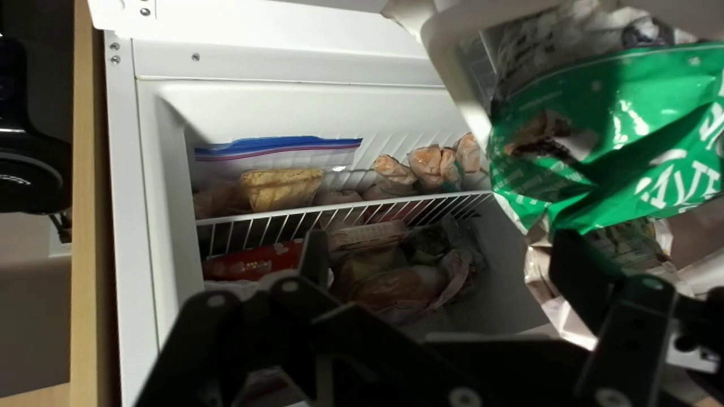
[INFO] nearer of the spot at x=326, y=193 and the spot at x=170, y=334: The spot at x=170, y=334
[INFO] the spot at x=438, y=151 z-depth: 80.1 centimeters
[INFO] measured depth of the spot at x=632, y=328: 9.1 centimeters
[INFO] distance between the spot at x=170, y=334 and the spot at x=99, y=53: 52.9 centimeters
